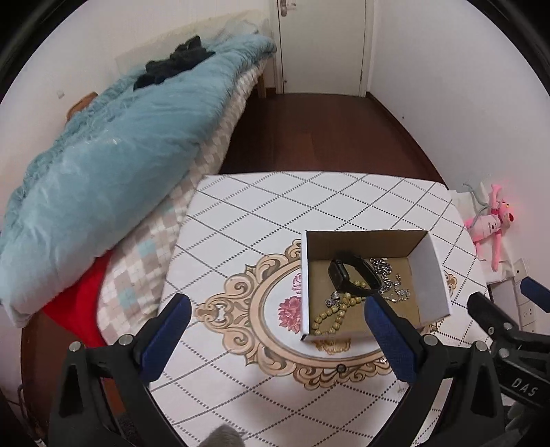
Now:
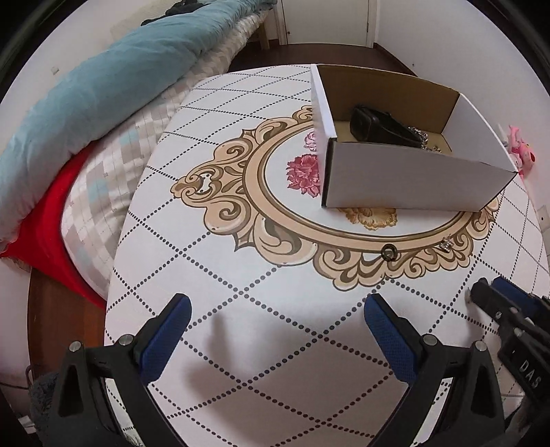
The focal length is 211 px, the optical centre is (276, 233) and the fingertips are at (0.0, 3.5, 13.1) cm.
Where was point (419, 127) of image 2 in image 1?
[388, 256]
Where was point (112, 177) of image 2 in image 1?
[138, 286]
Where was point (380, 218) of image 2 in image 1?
[338, 346]
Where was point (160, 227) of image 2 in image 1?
[192, 343]
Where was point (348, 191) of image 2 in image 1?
[318, 333]
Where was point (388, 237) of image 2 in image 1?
[342, 358]
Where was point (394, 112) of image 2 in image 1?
[365, 253]
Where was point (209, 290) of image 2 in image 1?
[229, 386]
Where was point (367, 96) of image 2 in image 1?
[344, 245]
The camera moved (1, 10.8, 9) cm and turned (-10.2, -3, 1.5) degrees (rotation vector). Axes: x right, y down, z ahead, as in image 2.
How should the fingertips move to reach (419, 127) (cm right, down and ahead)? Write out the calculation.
In image 1: (388, 256)
Lens distortion: too large to triangulate
Depth ≈ 18.5 cm
Right of the camera ≈ 17.0 cm
Down from the camera ≈ -12.6 cm
Offset = (right, down, depth) − fingertips = (17.0, -12.6, 18.5) − (0.0, 3.5, 13.1) = (17.0, -16.1, 5.4) cm
Is that point where the fingertips would close? no
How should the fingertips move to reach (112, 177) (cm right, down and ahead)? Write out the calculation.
In image 1: (138, 286)
Lens distortion: too large to triangulate
Depth ≈ 19.7 cm
Right of the camera ≈ -20.4 cm
Down from the camera ≈ -7.0 cm
Offset = (right, down, depth) − fingertips = (-20.4, -7.0, 19.7) − (0.0, 3.5, 13.1) = (-20.4, -10.5, 6.6) cm
Is that point where the fingertips would close? no
